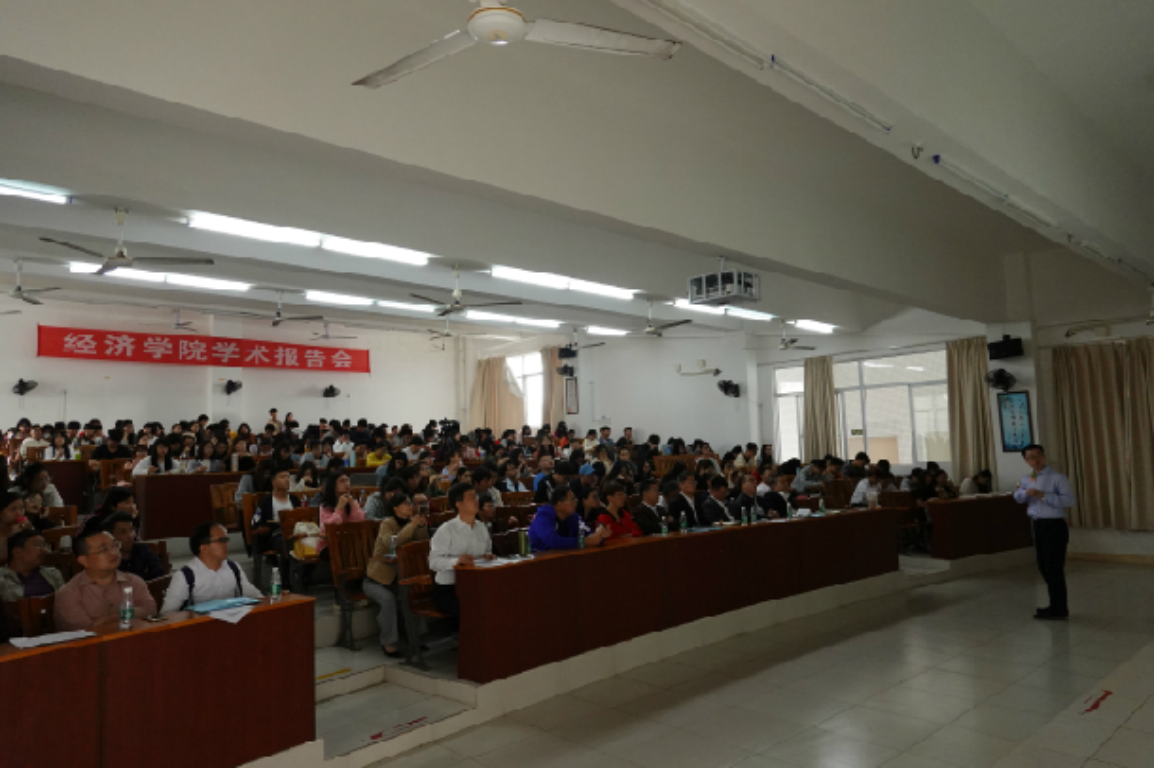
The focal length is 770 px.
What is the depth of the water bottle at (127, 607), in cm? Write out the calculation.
Opposite edges: (127, 585), (125, 629)
Real size ≈ 22.0 cm
Size in the image = √((127 - 125)² + (629 - 585)²) = 44 px
Distance = focal length × real size / size in the image = 770 × 22.0 / 44 = 385.0 cm
